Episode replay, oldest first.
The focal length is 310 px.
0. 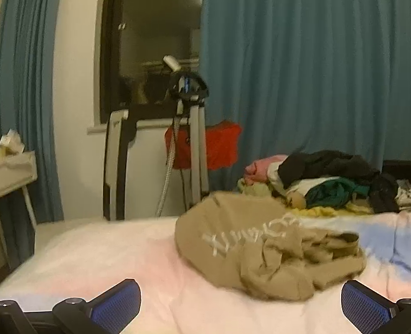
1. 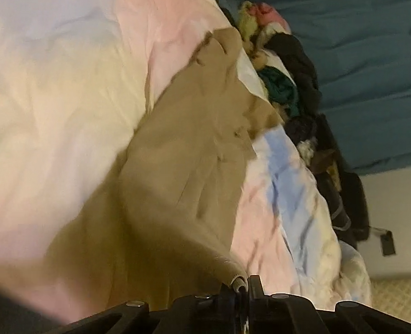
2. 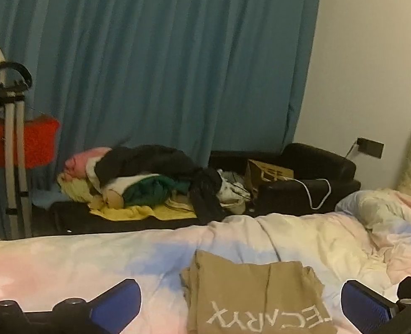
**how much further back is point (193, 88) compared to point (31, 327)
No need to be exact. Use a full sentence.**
Relative to the camera, point (193, 88) is deeper than point (31, 327) by 1.8 m.

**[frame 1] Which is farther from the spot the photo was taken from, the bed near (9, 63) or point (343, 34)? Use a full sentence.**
Between the bed near (9, 63) and point (343, 34), the greater distance from the camera belongs to point (343, 34).

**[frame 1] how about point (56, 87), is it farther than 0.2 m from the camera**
Yes.

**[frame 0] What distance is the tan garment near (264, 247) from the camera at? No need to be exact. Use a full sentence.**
From the look of it, the tan garment near (264, 247) is 0.5 m from the camera.

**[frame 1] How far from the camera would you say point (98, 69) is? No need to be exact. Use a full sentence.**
The depth of point (98, 69) is 0.3 m.

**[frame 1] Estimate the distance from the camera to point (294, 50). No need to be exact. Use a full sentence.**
From the look of it, point (294, 50) is 1.4 m from the camera.

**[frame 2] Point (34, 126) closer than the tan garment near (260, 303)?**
No.

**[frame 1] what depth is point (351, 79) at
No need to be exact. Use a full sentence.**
Point (351, 79) lies at roughly 1.8 m from the camera.

